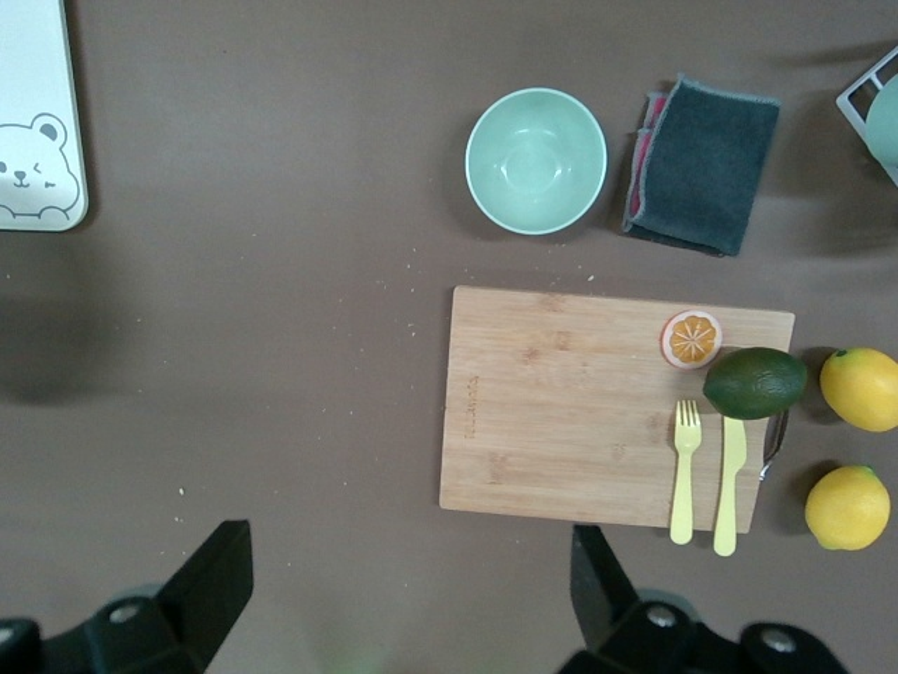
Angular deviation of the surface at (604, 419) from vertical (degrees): 89
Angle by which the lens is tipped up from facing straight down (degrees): 13
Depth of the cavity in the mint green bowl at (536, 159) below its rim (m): 0.038
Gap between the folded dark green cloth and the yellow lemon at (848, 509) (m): 0.239
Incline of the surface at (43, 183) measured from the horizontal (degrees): 1
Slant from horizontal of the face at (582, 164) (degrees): 54
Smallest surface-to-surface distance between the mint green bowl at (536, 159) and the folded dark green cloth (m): 0.031
